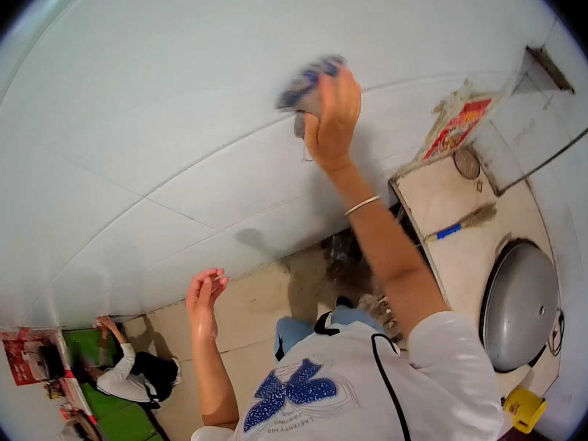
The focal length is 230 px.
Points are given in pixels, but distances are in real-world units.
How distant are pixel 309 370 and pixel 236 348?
4.716 ft

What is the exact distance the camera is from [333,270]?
141.7cm

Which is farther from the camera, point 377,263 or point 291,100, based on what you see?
point 377,263

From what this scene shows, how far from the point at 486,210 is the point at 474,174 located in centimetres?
16.2

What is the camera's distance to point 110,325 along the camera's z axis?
3.437 feet

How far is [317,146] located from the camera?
0.312 meters

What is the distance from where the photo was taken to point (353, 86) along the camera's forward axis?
0.260 m

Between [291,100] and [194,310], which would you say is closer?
[291,100]

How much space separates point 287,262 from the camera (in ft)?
4.895

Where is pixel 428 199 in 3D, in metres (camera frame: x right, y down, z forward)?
(0.501, -0.085, 0.741)

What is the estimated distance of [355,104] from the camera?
11.25 inches

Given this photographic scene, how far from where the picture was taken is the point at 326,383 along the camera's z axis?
0.758ft

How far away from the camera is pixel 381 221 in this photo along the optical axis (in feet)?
1.039

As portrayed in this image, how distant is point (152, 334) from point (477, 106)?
2459 mm

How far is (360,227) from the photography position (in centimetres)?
34.3

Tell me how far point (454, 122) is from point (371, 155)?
298mm

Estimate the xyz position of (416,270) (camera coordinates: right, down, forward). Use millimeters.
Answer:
(186, 73, 304)

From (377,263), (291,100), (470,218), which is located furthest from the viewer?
(470,218)

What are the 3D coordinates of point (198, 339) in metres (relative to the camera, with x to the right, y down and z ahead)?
(-0.165, 0.203, 0.326)

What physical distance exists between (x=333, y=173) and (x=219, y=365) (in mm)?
398

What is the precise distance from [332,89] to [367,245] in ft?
0.750

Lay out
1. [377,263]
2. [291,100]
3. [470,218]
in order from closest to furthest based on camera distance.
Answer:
[291,100], [377,263], [470,218]
